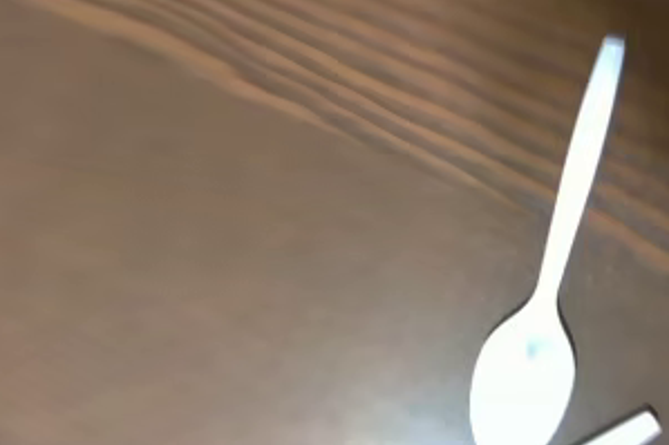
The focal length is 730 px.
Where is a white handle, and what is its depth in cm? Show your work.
Position in the image: (596, 110)
Opposite edges: (541, 303), (617, 38)
Size in the image = √((617 − 541)² + (303 − 38)²) = 276 px
Physical size ≈ 10.5 cm
Distance from the camera = focal length × physical size ÷ size in the image = 730 × 10.5 ÷ 276 = 27.8 cm
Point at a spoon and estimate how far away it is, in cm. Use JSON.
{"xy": [522, 385], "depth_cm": 28.1}
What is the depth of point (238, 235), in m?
0.301
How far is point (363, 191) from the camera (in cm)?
29.2
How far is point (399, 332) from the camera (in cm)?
29.1
